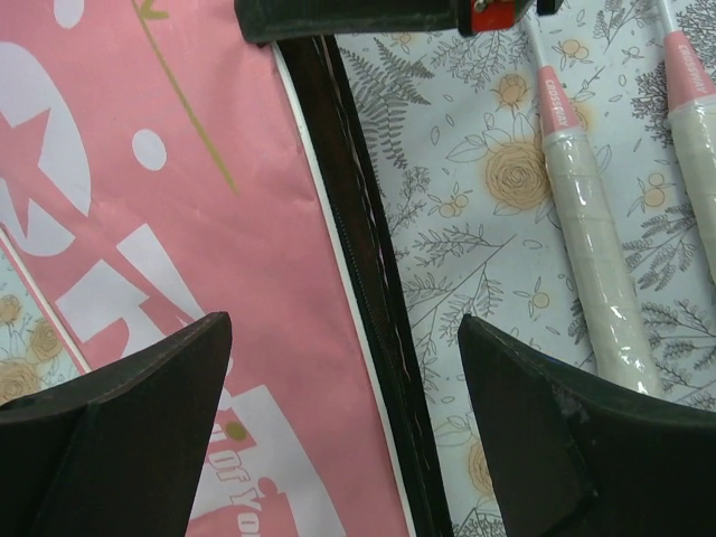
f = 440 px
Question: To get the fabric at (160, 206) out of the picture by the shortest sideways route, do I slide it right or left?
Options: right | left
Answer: left

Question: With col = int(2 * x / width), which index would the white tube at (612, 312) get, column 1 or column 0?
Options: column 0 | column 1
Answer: column 1

